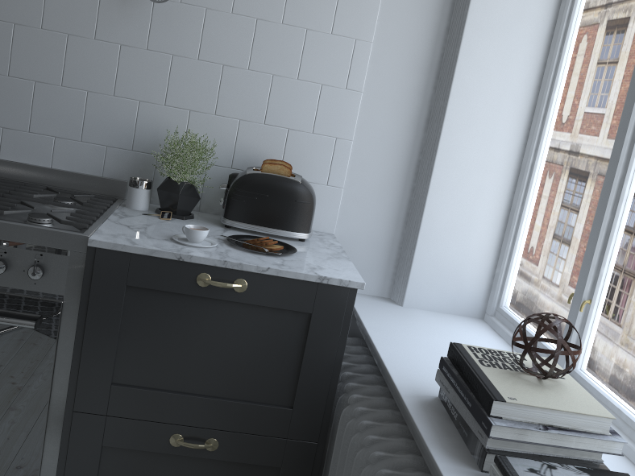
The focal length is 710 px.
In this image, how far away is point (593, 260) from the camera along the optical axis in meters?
1.90

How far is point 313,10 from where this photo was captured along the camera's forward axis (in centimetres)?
234

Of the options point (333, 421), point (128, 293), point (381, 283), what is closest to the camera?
point (128, 293)

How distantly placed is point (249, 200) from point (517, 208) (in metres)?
0.91

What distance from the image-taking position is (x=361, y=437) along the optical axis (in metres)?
1.80

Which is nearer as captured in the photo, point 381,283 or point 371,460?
point 371,460

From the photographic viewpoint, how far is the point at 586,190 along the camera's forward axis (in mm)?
2062

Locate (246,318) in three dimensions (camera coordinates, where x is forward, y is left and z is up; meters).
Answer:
(1.91, 0.19, -0.21)

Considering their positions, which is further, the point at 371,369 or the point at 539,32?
the point at 539,32

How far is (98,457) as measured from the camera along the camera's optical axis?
1.93 metres

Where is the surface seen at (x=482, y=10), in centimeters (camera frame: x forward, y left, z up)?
(232, -54, 74)

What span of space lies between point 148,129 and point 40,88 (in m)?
0.36

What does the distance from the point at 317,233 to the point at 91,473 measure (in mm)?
1043

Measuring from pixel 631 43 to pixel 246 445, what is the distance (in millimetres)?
1527

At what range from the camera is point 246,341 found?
6.31 feet

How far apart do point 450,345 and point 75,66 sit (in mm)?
1488

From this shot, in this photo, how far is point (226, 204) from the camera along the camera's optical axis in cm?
225

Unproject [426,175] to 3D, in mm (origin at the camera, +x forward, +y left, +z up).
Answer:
(2441, -373, 215)

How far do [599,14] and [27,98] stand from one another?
5.93ft

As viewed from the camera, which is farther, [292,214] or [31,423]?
[292,214]

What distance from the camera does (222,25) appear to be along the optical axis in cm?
232

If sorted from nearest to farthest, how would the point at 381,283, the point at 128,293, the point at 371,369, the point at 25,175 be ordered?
1. the point at 128,293
2. the point at 371,369
3. the point at 25,175
4. the point at 381,283

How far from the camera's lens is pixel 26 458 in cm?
192
